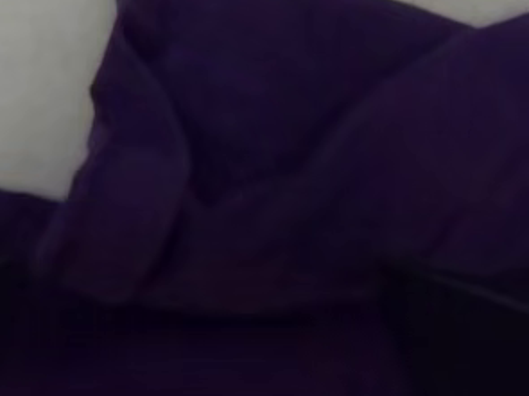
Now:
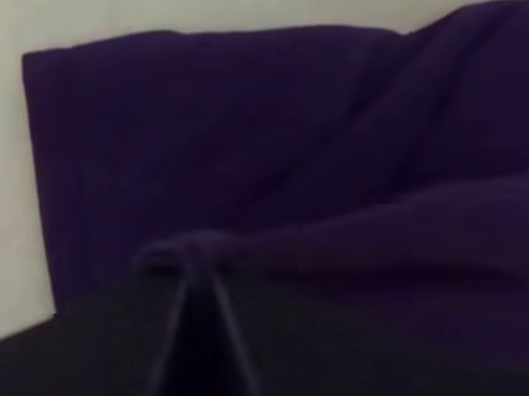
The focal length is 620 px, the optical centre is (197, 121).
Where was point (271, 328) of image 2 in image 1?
on the gripper
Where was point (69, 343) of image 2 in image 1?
on the gripper
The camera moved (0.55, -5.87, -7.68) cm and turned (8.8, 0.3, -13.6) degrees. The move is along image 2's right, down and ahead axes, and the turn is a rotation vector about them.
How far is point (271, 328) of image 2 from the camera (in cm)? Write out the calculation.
Same point in image 1: it moves with the camera, so can't triangulate
Depth by eye ≈ 6.9 cm
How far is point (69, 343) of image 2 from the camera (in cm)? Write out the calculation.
Same point in image 1: it moves with the camera, so can't triangulate
Depth by eye ≈ 6.5 cm
